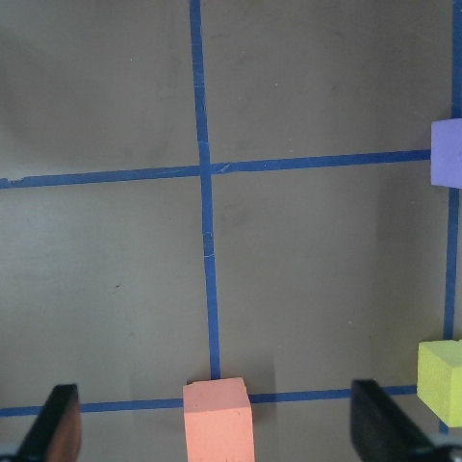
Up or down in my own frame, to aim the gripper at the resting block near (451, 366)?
down
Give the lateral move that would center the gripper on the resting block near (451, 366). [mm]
232 to the right
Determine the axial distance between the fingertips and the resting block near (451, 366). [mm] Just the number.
232
